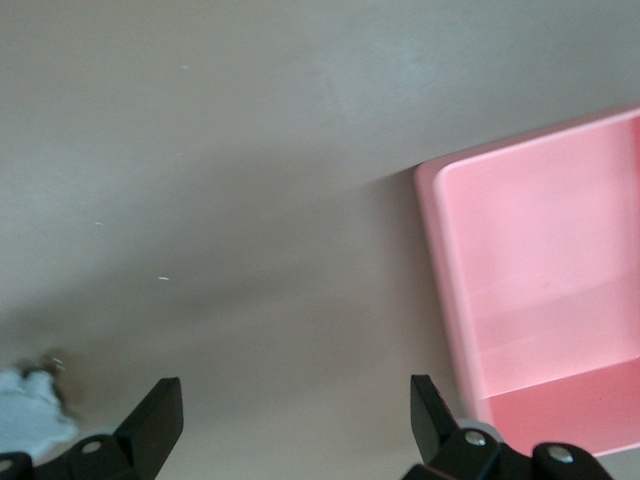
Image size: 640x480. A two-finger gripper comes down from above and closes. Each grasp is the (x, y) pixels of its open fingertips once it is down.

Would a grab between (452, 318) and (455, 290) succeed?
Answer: No

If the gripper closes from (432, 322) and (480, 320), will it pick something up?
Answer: Yes

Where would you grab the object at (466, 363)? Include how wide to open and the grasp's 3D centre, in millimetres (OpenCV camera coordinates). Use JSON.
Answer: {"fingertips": [[439, 307], [468, 301]], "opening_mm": 28, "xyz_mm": [123, 59, 362]}

